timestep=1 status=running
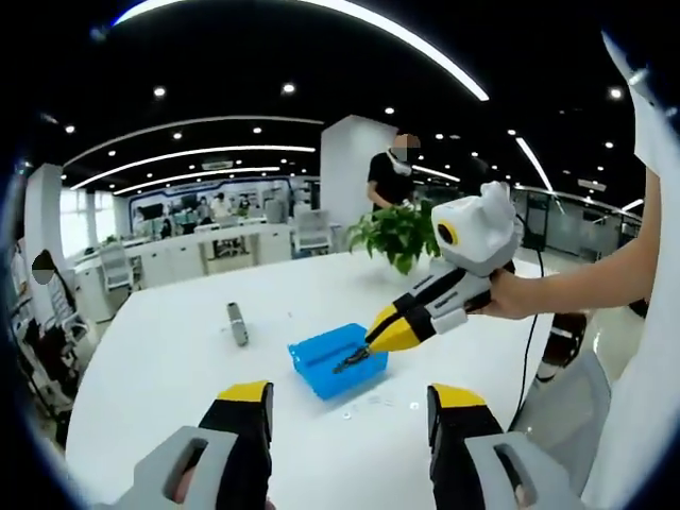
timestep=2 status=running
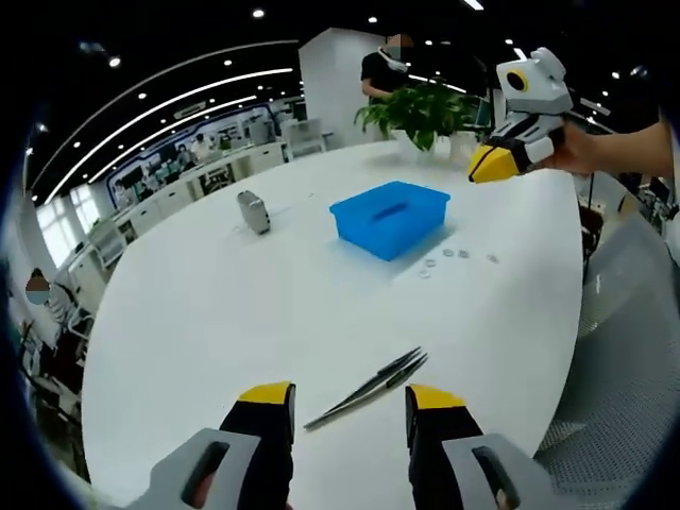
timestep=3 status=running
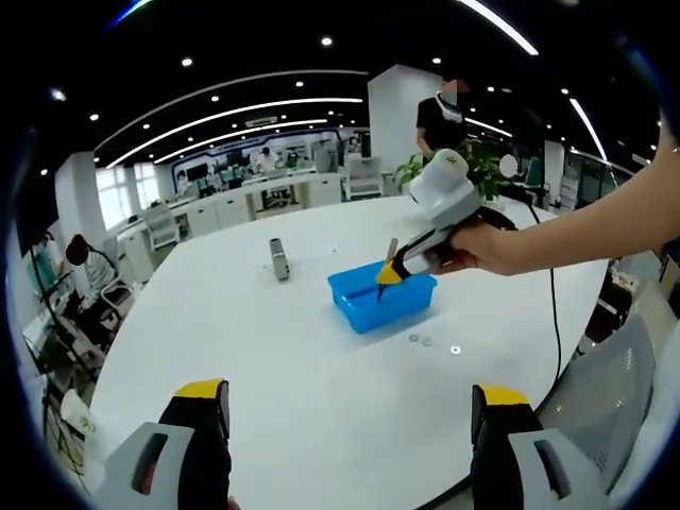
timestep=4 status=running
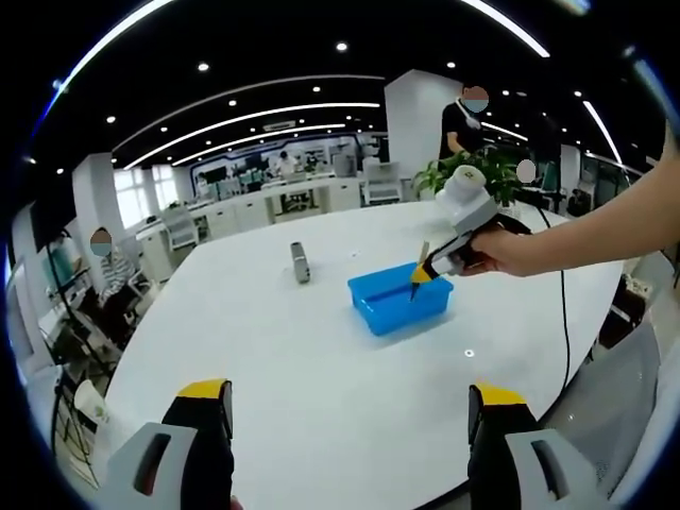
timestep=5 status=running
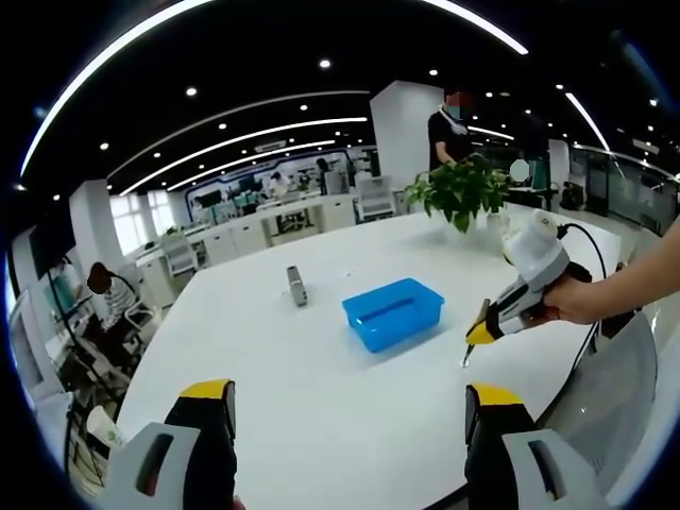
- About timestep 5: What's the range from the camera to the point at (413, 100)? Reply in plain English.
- About 2384 millimetres from the camera.
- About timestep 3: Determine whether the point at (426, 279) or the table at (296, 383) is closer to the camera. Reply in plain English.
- the table at (296, 383)
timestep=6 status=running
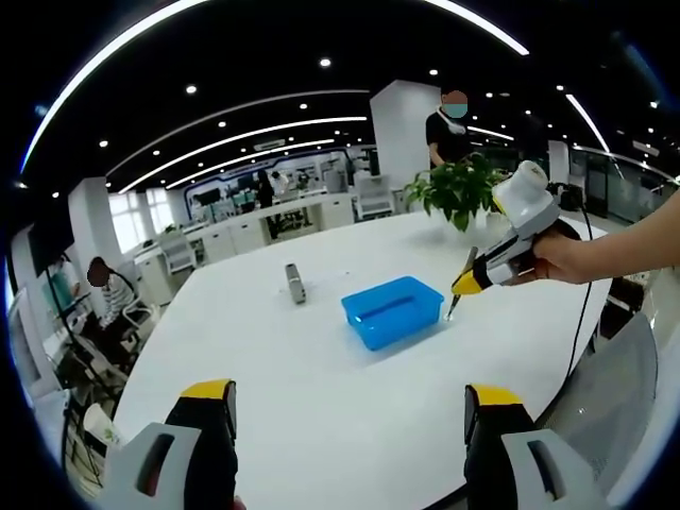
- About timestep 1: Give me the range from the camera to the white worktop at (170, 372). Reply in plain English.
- Maybe 335 millimetres.
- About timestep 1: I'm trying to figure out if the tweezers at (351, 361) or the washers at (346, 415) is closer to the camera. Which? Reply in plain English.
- Should be the tweezers.
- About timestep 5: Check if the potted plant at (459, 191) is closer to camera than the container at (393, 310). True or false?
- False
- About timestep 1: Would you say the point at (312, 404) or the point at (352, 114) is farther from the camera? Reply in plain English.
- It's the point at (352, 114).
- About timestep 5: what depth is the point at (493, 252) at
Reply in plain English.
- Its depth is about 667 millimetres.
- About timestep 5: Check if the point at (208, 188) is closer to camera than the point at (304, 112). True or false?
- False
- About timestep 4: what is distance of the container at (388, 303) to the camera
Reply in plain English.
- 439 millimetres from the camera.
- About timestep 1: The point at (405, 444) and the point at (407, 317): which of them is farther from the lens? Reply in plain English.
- The point at (405, 444) is further away.
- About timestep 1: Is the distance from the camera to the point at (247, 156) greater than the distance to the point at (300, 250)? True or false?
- True
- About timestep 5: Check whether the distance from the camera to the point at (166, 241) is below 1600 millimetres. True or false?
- False
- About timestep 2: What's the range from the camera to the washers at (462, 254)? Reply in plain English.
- Its depth is about 294 millimetres.
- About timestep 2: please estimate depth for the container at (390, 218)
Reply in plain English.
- Somewhere near 389 millimetres.
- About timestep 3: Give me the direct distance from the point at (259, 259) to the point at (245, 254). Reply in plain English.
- approx 83 millimetres
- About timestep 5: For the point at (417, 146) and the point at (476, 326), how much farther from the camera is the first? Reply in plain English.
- Something like 2405 millimetres.
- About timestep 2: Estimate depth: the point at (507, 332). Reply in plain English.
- The camera is 191 millimetres from the point at (507, 332).
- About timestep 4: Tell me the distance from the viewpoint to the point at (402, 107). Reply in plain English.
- It's about 2734 millimetres away.
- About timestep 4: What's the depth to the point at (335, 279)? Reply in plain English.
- Roughly 538 millimetres from the viewpoint.
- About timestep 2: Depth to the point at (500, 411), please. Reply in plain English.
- That's 133 millimetres.
